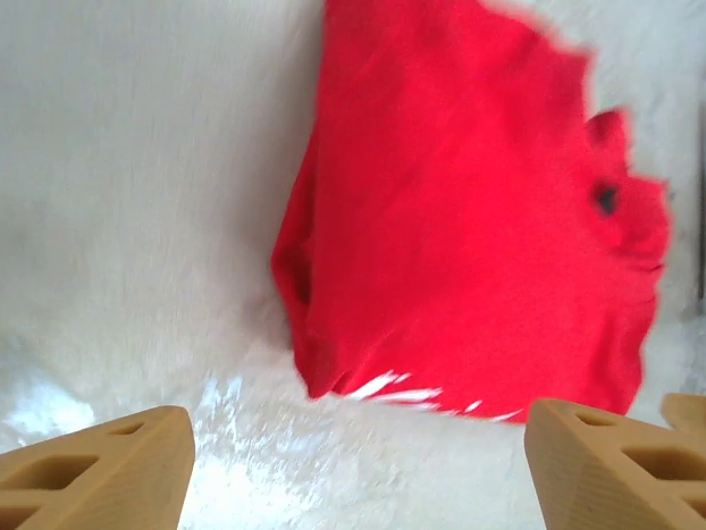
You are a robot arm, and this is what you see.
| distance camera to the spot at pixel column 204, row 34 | 15 cm |
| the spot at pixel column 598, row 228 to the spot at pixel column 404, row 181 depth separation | 8 cm |
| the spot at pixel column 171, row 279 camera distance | 15 cm |
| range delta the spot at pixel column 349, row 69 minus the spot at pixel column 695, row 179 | -31 cm |
